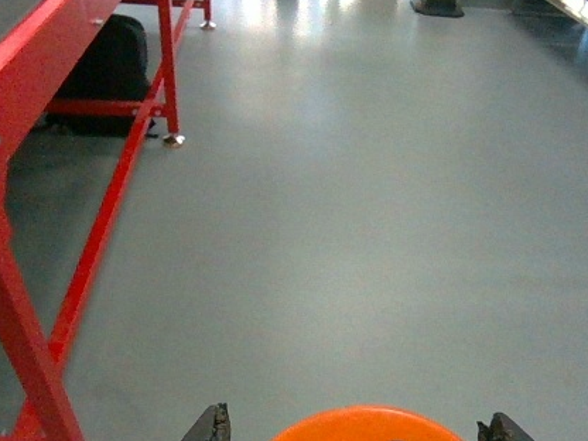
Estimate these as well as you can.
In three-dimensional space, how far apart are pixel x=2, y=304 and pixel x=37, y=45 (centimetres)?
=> 36.6
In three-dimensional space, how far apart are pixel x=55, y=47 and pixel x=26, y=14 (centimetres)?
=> 5.6
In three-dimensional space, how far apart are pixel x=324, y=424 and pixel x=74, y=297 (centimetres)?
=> 134.3
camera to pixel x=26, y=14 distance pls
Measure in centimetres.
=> 86.0
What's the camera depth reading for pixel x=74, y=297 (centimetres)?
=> 131.2
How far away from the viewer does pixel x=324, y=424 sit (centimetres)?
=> 8.0
